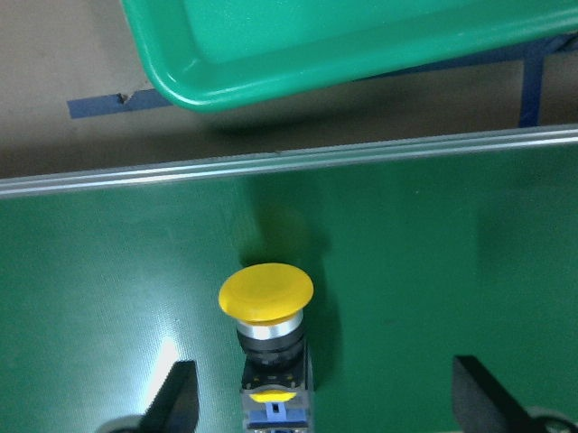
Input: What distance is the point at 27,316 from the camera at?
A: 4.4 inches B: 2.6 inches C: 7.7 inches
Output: C
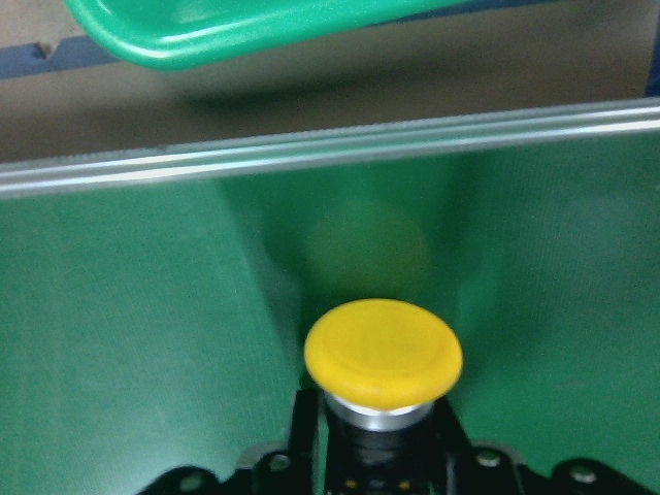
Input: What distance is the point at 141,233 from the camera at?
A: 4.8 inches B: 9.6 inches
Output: A
